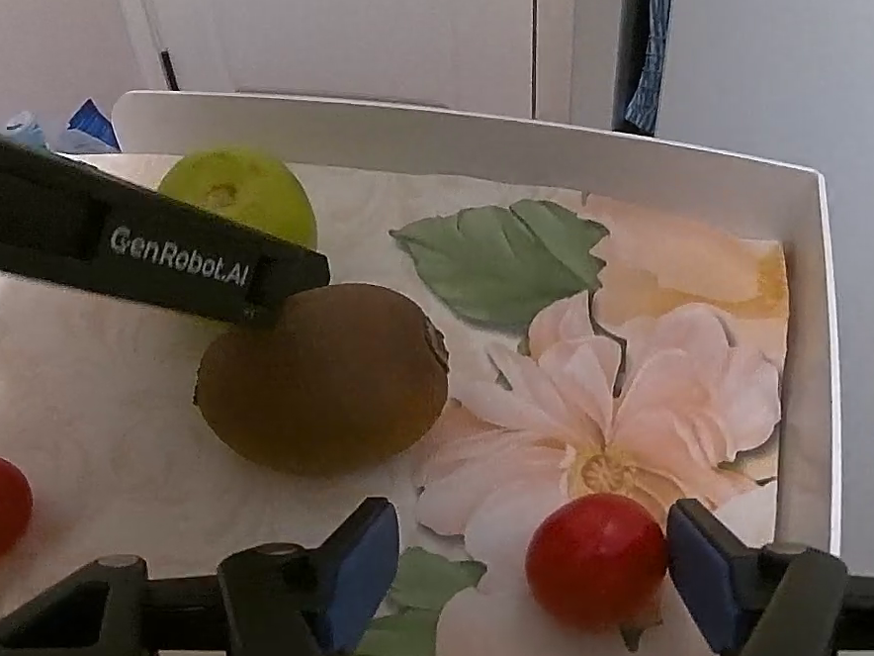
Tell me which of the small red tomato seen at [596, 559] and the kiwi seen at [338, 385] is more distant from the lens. The kiwi
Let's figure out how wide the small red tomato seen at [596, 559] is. Around 3.0 cm
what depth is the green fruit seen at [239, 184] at Around 19.8 cm
